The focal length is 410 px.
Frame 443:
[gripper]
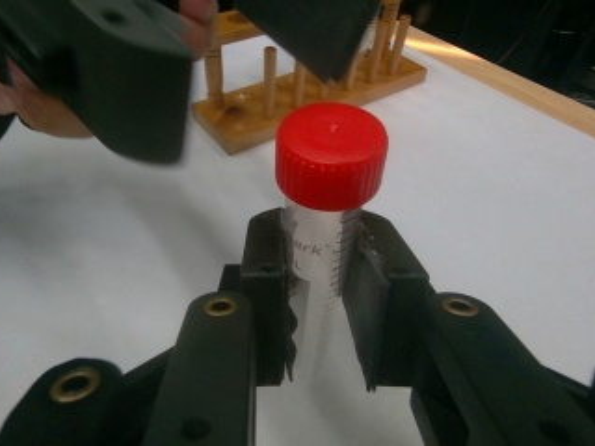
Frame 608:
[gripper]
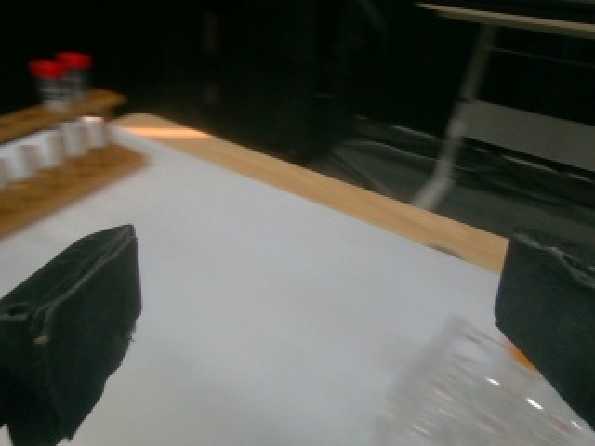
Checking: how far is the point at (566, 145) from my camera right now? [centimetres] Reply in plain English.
The depth is 148.6 cm.

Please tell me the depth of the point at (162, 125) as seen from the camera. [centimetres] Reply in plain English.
65.6 cm, roughly.

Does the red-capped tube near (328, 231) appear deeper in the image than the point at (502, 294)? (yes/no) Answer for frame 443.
No

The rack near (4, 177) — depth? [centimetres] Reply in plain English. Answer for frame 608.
I'd estimate 36.3 cm.

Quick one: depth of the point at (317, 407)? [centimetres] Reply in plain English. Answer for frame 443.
19.7 cm, roughly.

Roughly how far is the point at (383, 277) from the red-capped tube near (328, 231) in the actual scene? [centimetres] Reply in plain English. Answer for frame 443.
That's roughly 1.4 cm.

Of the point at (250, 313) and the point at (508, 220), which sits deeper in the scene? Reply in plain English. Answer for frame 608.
The point at (508, 220), it's more distant.

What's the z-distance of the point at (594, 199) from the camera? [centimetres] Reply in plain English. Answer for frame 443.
Roughly 31.8 cm.

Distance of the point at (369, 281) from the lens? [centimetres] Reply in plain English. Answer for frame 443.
It's about 8.2 cm away.

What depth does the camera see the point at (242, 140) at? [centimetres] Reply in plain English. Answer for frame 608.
I'd say 171.0 cm.

